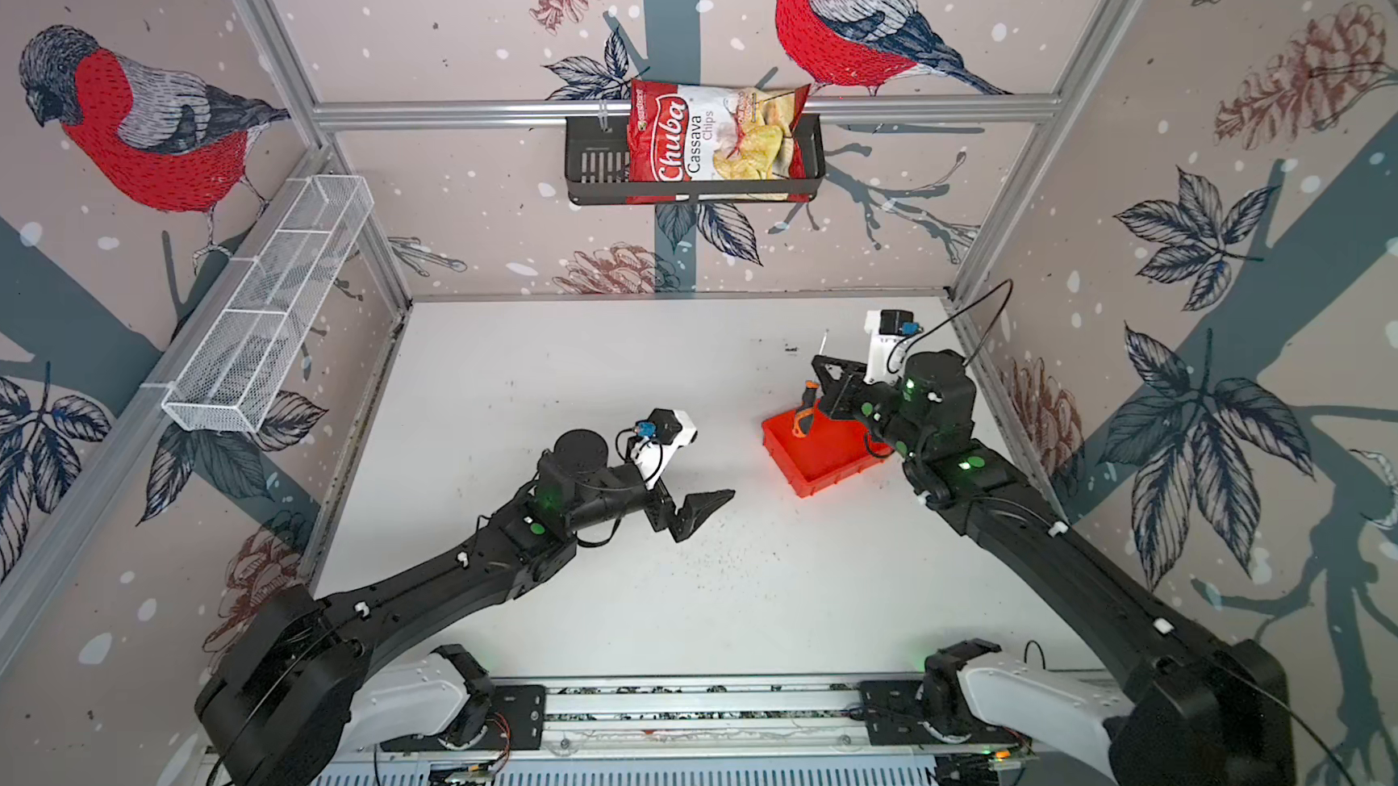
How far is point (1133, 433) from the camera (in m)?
0.825
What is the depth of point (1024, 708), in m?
0.562
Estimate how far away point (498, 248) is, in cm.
119.2
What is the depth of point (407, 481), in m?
0.973
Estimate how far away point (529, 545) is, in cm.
59.3
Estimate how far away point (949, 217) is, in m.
1.134
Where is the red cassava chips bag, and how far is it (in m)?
(709, 139), 0.890 m
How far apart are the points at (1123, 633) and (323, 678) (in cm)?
58.2
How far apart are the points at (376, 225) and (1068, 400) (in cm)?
126.3
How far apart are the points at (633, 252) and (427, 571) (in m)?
0.804
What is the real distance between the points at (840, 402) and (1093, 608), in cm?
30.4
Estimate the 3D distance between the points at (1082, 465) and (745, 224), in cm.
69.7
